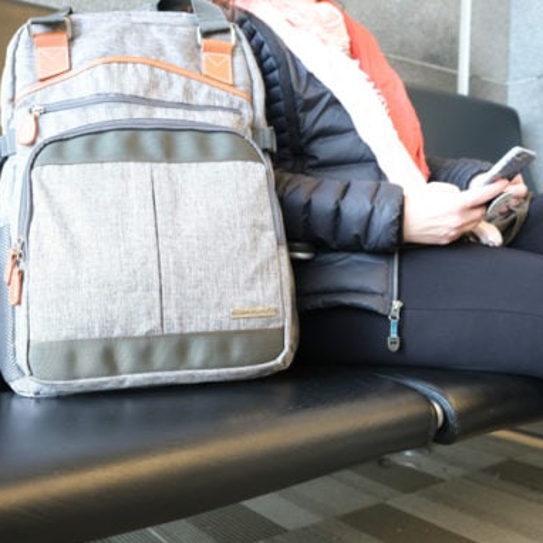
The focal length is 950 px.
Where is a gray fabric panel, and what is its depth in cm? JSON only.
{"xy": [152, 354], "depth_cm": 102.9}
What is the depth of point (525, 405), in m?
1.145
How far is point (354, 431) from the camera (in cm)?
99.4
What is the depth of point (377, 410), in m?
1.021
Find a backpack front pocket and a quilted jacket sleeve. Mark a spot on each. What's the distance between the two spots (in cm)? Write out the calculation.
Backpack front pocket: at (152, 253), depth: about 102.7 cm
Quilted jacket sleeve: at (321, 159), depth: about 122.7 cm
Gap in the image plane: about 24.1 cm
Depth gap = 122.7 - 102.7 = 20.0 cm
Straight-line distance = sqrt(gap in the image plane^2 + depth gap^2) = sqrt(24.1^2 + 20.0^2) = 31.3 cm
